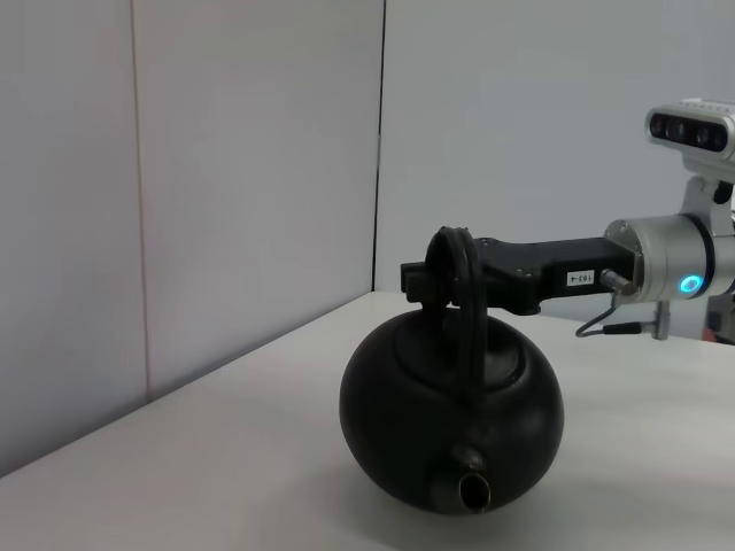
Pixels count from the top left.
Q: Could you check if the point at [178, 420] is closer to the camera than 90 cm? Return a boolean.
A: True
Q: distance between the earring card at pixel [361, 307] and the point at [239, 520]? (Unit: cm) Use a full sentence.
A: I don't see any earring card in this image.
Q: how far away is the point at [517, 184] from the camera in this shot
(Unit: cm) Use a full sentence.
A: The depth at the point at [517, 184] is 84.3 cm.
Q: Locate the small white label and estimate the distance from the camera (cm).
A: [582, 277], 43.4 cm
